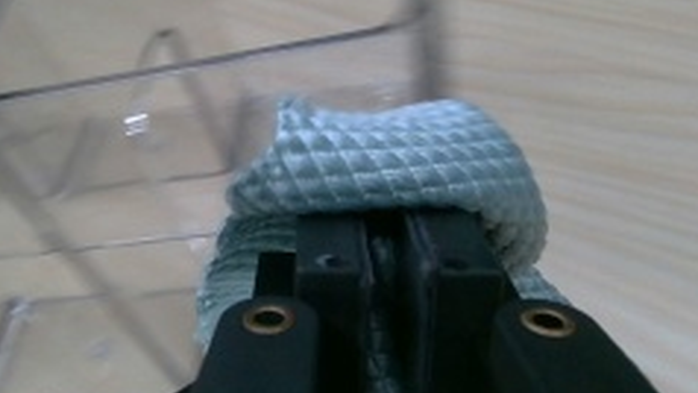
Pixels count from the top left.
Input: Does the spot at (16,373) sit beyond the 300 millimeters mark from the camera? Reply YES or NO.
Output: NO
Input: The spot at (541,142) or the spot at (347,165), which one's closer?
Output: The spot at (347,165)
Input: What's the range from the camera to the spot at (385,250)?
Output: 96 millimeters
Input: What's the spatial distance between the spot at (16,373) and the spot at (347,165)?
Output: 178 millimeters
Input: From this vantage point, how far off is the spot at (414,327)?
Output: 82 millimeters
